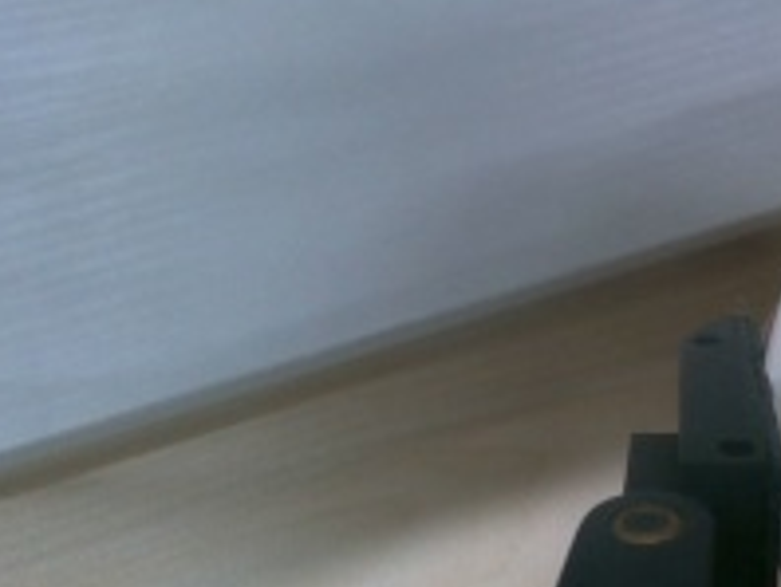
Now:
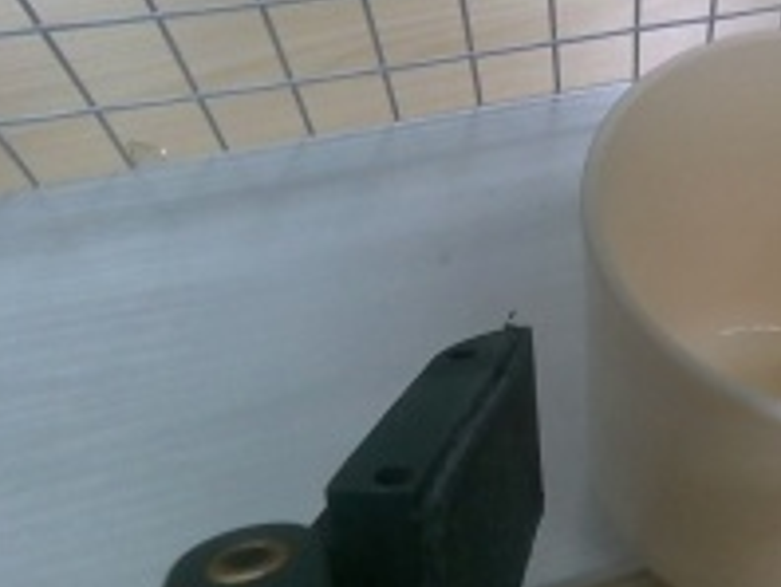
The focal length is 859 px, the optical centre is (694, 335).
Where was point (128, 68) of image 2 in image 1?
out of view
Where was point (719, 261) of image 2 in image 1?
moved
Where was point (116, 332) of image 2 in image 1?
[103, 28]
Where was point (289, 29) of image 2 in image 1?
out of view
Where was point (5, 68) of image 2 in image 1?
out of view
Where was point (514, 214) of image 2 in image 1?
out of view
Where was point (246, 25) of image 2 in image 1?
out of view
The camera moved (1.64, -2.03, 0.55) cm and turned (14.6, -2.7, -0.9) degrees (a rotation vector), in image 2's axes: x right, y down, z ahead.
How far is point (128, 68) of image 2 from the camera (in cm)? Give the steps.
In image 1: out of view, so can't triangulate
Depth ≈ 28.1 cm
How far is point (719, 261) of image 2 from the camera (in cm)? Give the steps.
In image 1: it moved, so can't triangulate
Depth ≈ 20.7 cm
